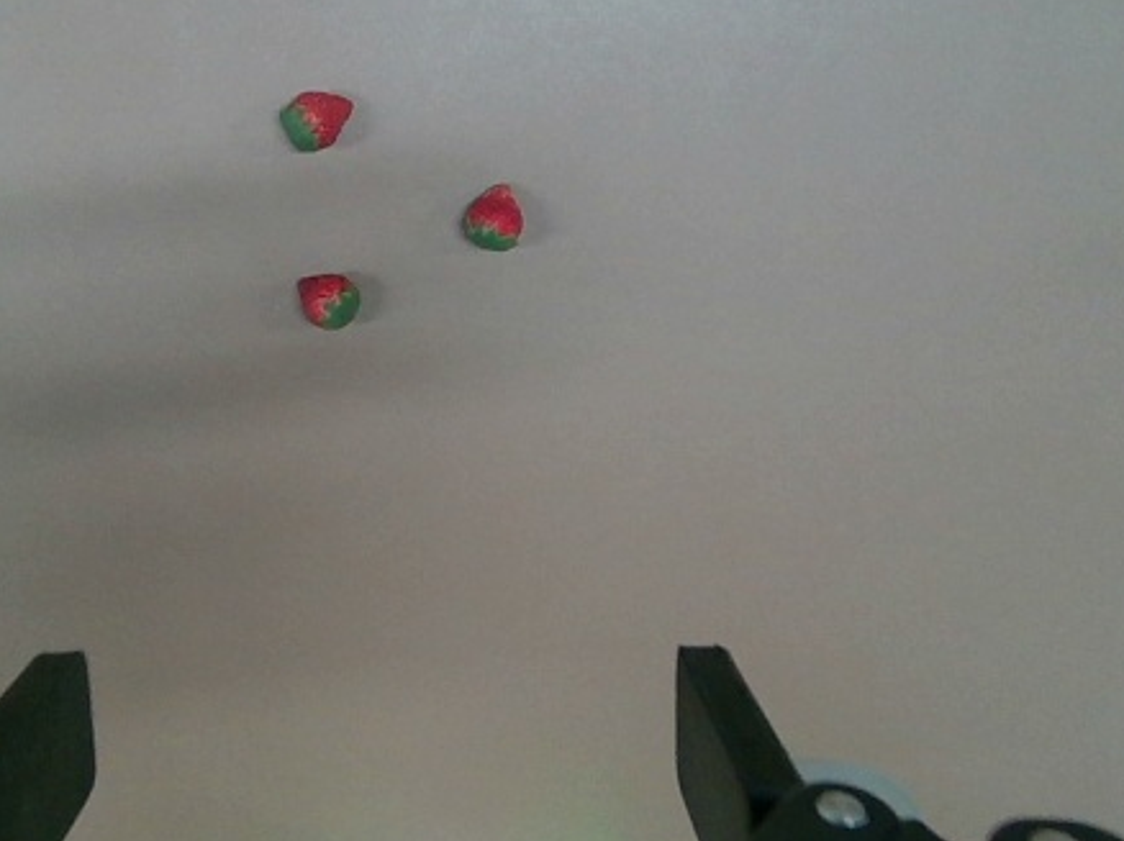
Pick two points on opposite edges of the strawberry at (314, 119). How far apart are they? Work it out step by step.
Actual size ~ 3.6 cm
Opposite edges: (293, 141), (339, 95)
Size in the image = sqrt((339 - 293)**2 + (141 - 95)**2) = 65 px
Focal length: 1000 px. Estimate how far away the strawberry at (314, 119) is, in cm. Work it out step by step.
Distance = focal length * actual size / size in the image = 1000 * 3.6 / 65 = 55.4 cm
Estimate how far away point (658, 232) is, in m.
0.59
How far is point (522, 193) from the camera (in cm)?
58.3
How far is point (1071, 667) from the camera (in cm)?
65.9
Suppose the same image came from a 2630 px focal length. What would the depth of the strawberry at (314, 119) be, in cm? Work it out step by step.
Distance = focal length * actual size / size in the image = 2630 * 3.6 / 65 = 145.7 cm
